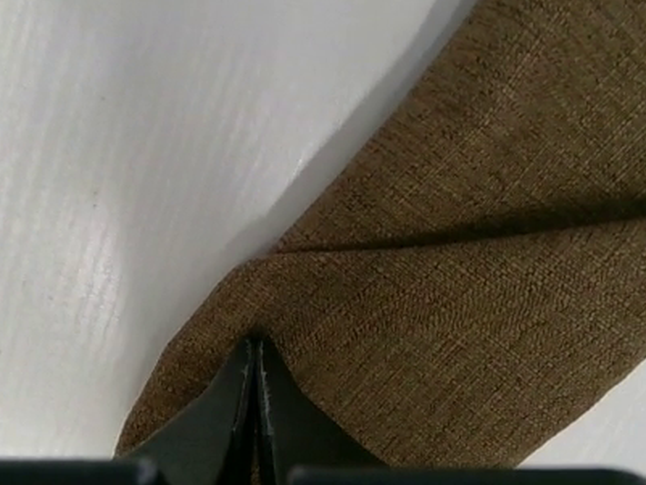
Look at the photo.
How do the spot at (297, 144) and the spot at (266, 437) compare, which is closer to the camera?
The spot at (266, 437) is closer.
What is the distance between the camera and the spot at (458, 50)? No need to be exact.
The spot at (458, 50) sits about 0.14 m away.
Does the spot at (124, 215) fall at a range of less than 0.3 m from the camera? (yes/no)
Yes.
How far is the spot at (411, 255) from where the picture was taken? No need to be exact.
About 0.14 m.
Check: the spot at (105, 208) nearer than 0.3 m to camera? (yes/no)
Yes.
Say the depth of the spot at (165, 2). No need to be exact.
Roughly 0.13 m from the viewpoint.
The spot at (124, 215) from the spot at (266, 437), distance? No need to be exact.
0.07 m or so.
